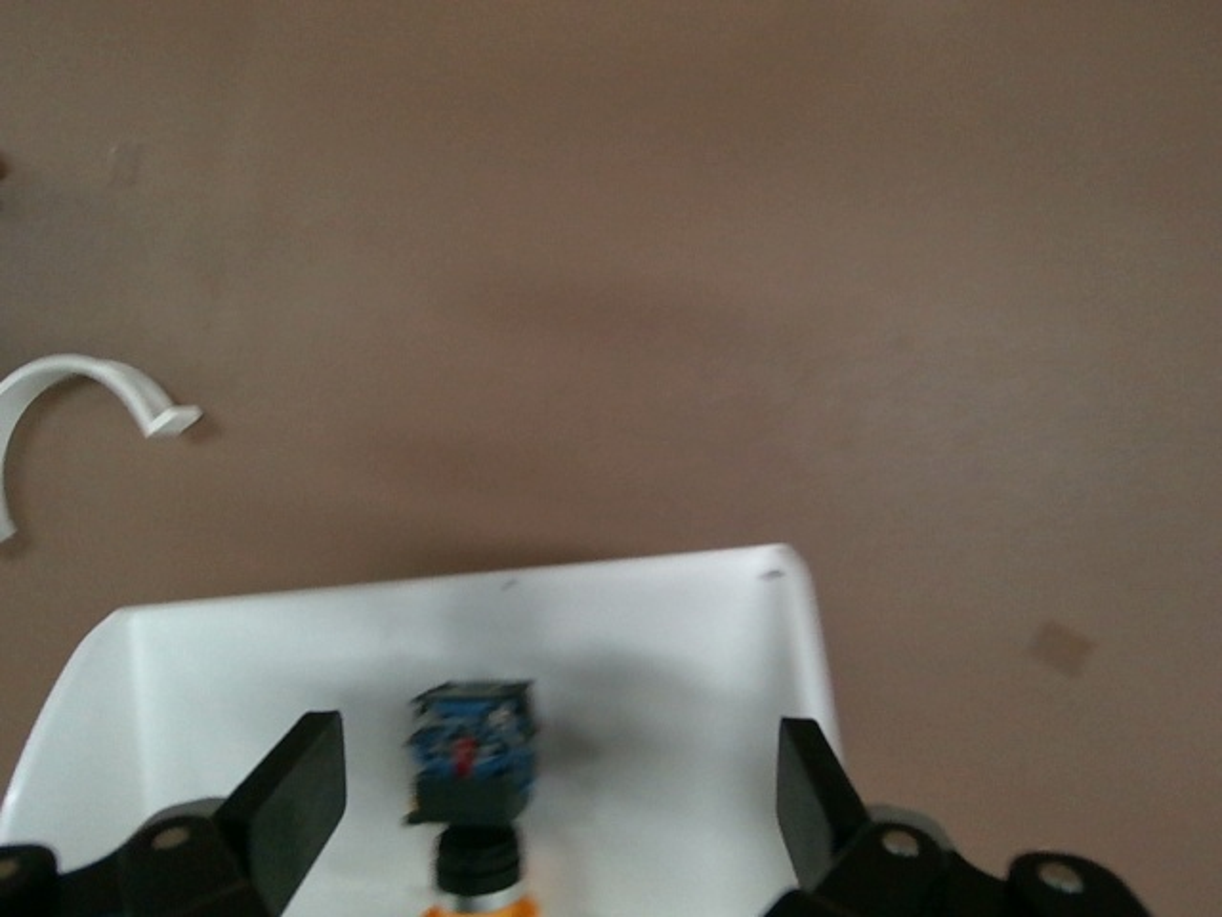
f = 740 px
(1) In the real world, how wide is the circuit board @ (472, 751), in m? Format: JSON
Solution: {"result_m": 0.042}
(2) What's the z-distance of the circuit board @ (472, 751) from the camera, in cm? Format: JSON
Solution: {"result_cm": 24.6}
